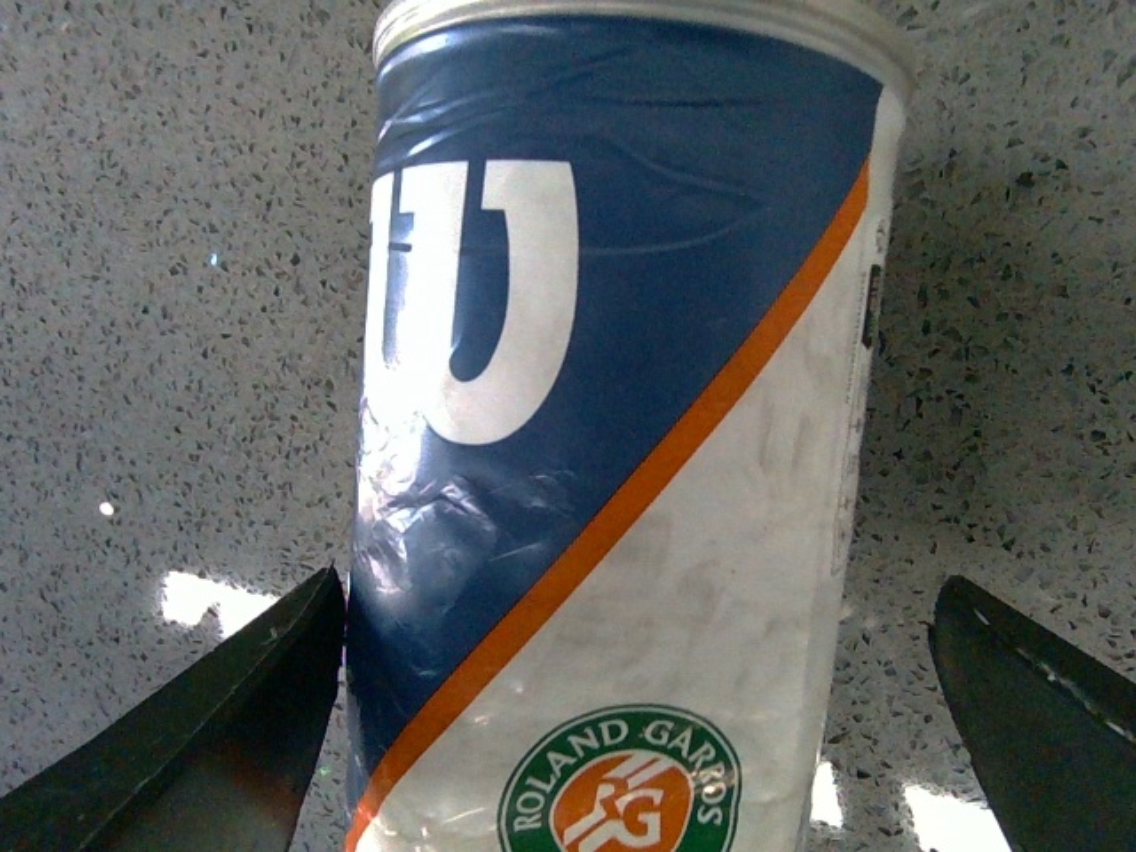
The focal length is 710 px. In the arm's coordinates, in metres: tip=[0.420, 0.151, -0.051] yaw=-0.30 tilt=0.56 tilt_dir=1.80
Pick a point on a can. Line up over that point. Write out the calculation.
Can: pixel (622, 409)
Going straight down, the gripper lands at: (624, 593)
Offset right in the picture ≈ 0.005 m
Offset up in the picture ≈ 0.027 m
Picture right, in the arm's axes = (cos(yaw), sin(yaw)) = (cos(-0.30), sin(-0.30)) = (0.955, -0.296)
Picture up, in the arm's axes = (-sin(yaw), cos(yaw)) = (0.296, 0.955)
Move = offset right × picture right + offset up × picture up = 0.005 × (0.955, -0.296) + 0.027 × (0.296, 0.955) = (0.013, 0.024) m
New position = tip + move = (0.420, 0.151) + (0.013, 0.024) = (0.433, 0.175) m
Length of the move = √(0.013² + 0.024²) = 0.027 m
Lined up to begin with (within 0.02 m)? 0.027 ≥ 0.02, so no
